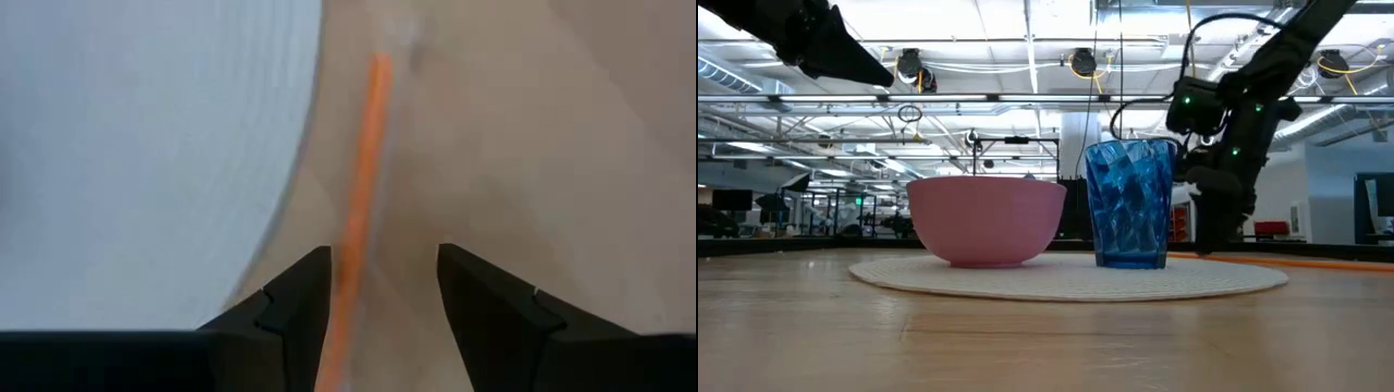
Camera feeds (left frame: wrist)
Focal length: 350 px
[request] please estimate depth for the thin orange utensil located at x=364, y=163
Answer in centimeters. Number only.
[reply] 12.2
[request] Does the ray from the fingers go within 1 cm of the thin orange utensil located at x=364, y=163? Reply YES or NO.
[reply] NO.
